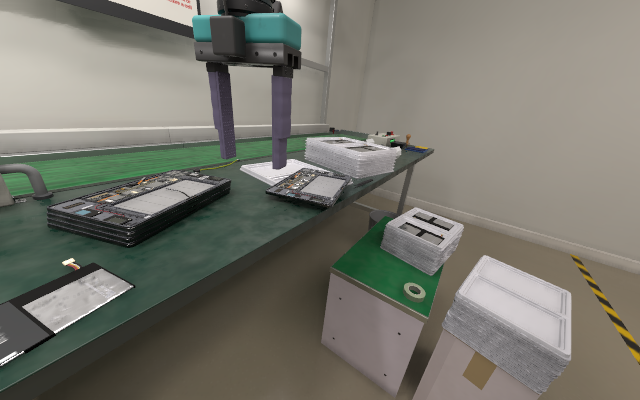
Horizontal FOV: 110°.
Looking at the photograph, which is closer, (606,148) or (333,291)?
(333,291)

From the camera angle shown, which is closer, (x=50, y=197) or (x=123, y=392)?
(x=50, y=197)

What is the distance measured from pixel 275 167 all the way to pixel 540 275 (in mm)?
2122

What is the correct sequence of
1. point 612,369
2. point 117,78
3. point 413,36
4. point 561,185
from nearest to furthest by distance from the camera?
point 117,78 < point 612,369 < point 561,185 < point 413,36

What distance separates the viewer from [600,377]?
3.145 ft

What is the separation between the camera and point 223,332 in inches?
38.96

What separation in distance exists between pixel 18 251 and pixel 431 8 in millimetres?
2787

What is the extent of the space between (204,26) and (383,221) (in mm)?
1089

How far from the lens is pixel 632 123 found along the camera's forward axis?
5.023 feet

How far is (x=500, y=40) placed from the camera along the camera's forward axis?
1.78m

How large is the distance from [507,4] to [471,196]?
1533 mm

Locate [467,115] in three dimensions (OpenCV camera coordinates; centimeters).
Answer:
(133.7, -76.6, 203.3)

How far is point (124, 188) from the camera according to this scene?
16.91 inches

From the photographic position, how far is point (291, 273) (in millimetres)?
1367

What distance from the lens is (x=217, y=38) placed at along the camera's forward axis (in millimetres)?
247

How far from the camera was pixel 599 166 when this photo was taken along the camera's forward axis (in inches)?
65.66

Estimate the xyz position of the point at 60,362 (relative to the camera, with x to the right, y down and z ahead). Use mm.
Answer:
(-217, 136, 187)

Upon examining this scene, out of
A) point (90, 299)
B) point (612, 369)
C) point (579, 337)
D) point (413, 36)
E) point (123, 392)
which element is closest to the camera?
point (90, 299)

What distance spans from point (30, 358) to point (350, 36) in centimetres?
252.6

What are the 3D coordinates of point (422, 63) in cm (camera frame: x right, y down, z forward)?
(96.8, -129.0, 212.0)

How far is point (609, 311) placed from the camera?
131.7 cm

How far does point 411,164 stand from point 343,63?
150.0 cm

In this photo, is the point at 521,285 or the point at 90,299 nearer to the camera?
the point at 90,299
